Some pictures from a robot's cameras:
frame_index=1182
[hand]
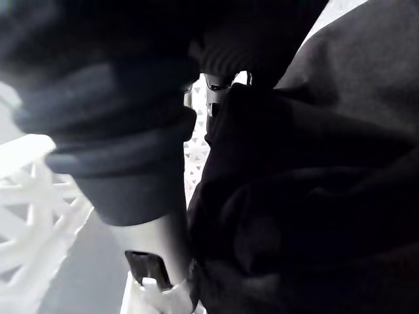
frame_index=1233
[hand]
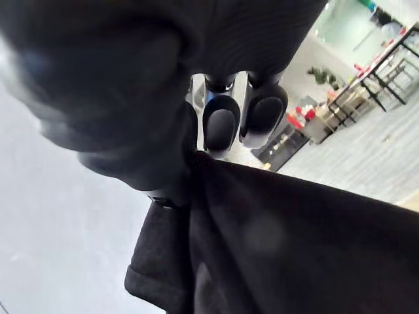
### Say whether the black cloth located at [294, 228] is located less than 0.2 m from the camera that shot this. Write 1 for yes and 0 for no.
1

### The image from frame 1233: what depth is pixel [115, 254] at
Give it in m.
0.422 m

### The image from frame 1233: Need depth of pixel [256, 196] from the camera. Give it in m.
0.093 m

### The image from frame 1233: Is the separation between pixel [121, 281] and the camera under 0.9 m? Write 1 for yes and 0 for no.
1

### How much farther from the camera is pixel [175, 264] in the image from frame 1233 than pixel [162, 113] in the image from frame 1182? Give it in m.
0.043 m

